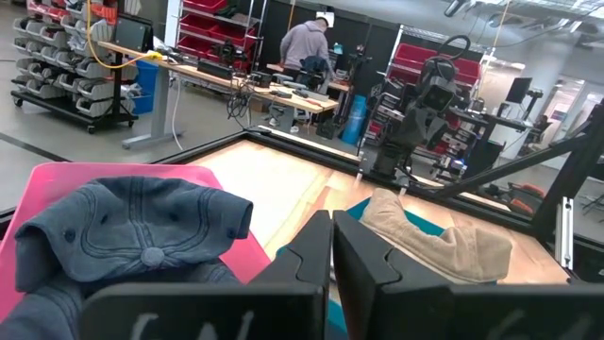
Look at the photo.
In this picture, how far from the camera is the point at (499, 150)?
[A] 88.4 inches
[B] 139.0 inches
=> B
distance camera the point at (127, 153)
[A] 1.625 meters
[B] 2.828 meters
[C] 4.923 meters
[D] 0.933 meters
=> B
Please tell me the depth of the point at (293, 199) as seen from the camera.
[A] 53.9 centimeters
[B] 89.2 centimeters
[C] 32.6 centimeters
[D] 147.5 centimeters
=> A
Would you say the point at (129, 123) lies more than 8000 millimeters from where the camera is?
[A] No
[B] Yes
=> A
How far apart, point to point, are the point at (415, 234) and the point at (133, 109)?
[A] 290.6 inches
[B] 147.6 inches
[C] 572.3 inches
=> B
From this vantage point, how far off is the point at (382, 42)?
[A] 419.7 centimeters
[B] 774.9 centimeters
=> A
